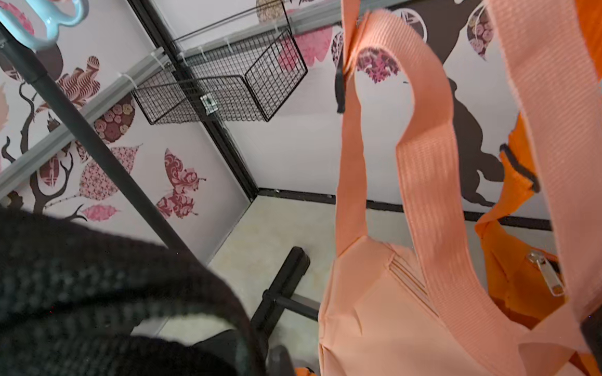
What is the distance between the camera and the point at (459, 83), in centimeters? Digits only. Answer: 58.3
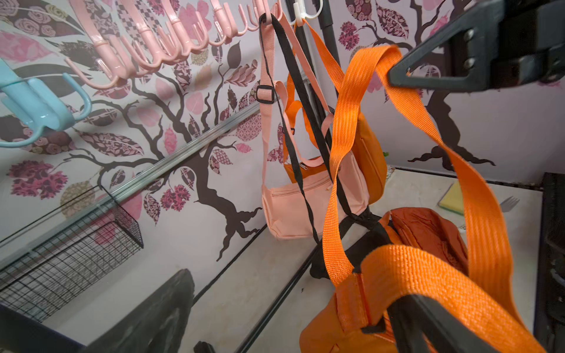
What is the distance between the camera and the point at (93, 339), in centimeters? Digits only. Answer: 52.9
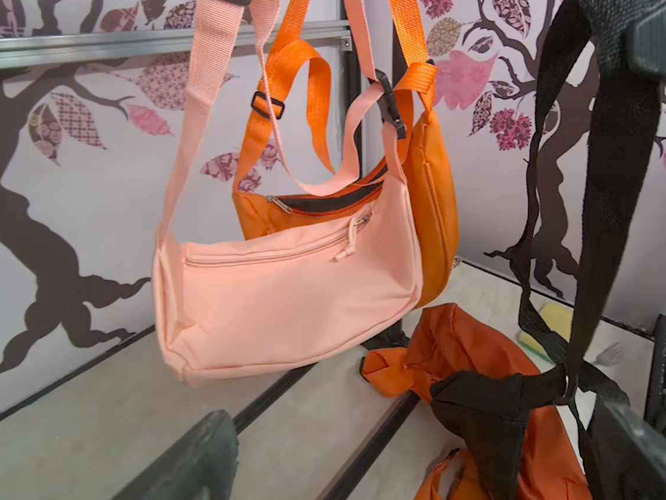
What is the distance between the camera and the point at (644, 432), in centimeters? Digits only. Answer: 7.4
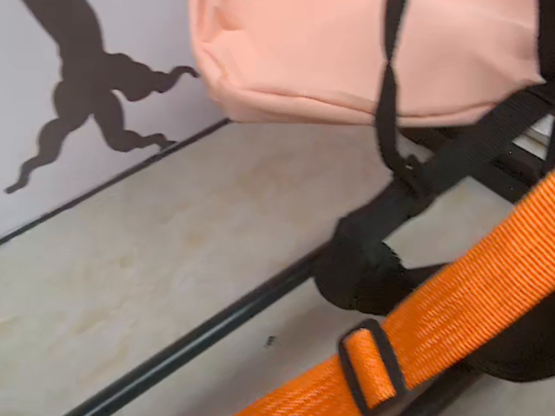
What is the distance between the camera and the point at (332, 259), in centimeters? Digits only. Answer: 30.9
